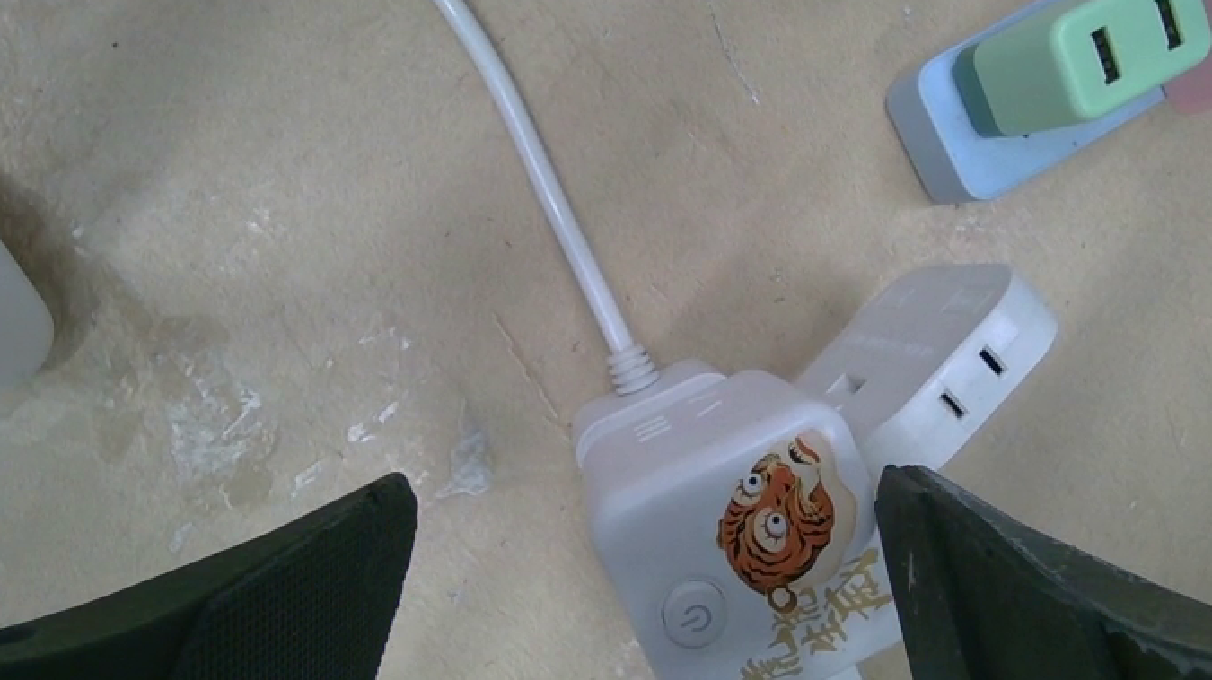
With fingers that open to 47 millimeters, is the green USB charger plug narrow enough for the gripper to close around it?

Yes

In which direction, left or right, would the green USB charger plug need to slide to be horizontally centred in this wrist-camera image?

Left

